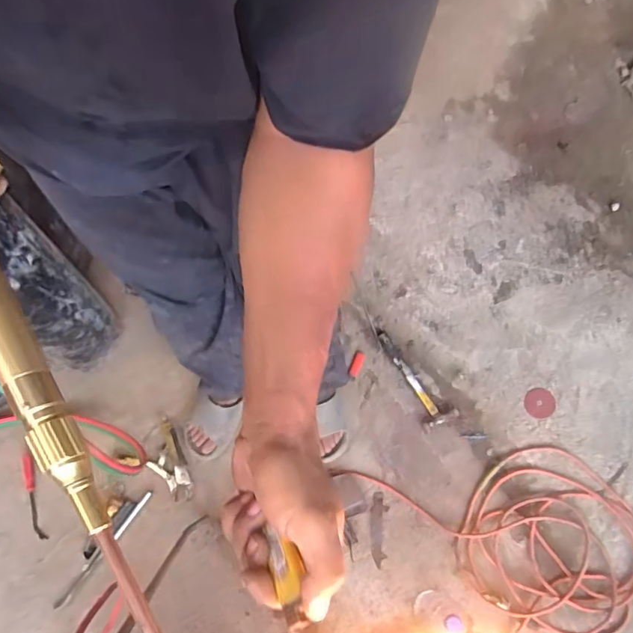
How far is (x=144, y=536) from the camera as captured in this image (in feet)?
3.64

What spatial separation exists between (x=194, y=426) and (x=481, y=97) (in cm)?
125.4

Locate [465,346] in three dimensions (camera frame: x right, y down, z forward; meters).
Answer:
(0.384, 0.086, 1.250)

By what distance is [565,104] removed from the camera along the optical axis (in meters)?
1.44

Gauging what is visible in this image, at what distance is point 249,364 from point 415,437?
3.058 feet

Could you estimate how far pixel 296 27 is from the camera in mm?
263

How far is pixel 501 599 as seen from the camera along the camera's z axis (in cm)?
99.0

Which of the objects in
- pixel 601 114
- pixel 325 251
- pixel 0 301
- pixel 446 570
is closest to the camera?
pixel 0 301

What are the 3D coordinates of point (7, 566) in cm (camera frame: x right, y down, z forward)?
(-72.8, 59.7, 112.7)

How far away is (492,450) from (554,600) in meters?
0.36

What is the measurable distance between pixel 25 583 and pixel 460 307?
125.0cm

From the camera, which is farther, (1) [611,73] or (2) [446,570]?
(1) [611,73]

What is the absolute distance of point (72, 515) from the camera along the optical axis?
1169 mm

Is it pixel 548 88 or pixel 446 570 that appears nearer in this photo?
pixel 446 570

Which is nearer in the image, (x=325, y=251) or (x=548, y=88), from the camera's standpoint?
(x=325, y=251)

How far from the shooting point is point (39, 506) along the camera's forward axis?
118.0cm

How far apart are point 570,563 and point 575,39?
1428 mm

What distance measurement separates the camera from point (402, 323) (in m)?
1.32

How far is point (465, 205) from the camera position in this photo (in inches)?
54.23

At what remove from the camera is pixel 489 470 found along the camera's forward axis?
1121mm

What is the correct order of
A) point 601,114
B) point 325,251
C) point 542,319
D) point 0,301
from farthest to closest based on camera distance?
point 601,114 → point 542,319 → point 325,251 → point 0,301

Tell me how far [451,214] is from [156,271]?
0.88 meters

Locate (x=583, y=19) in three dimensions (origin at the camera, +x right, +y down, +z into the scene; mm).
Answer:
(794, -847, 1576)
